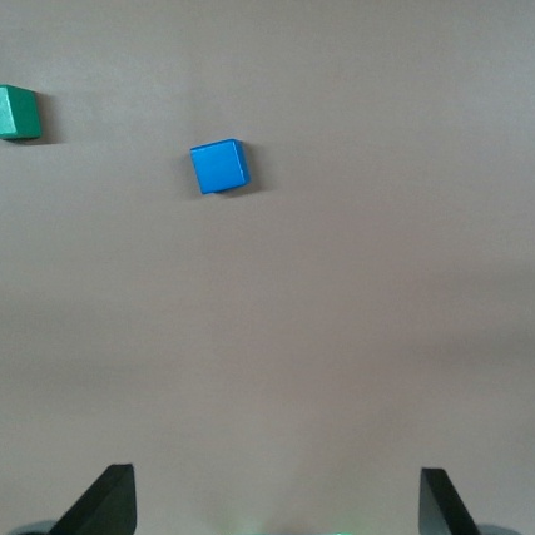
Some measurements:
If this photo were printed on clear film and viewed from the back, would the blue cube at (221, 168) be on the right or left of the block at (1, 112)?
Left.

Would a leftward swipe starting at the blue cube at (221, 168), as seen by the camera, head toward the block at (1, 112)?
Yes.

